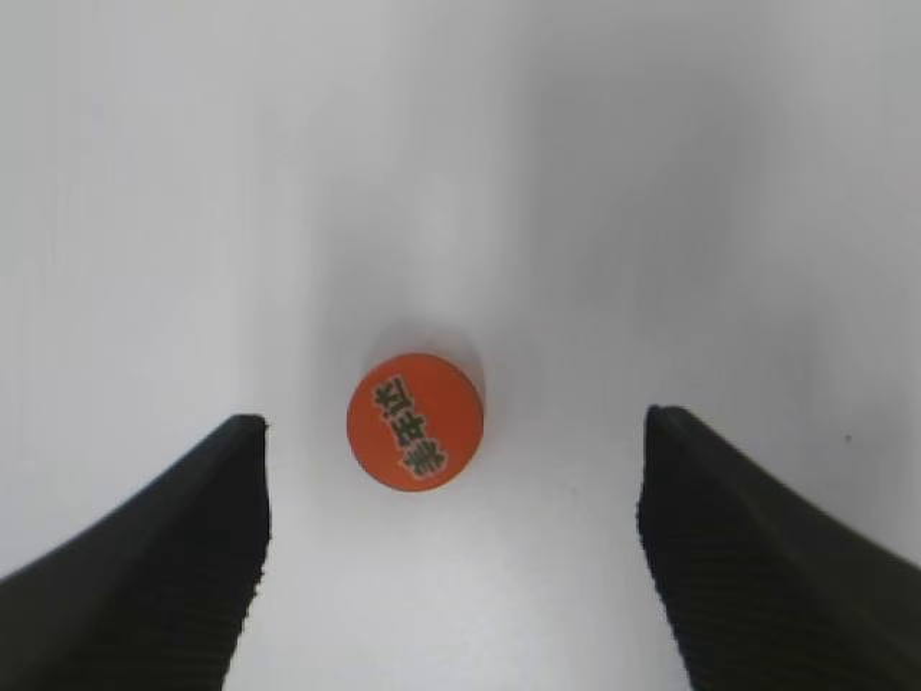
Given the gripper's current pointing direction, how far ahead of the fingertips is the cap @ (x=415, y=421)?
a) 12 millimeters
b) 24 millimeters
b
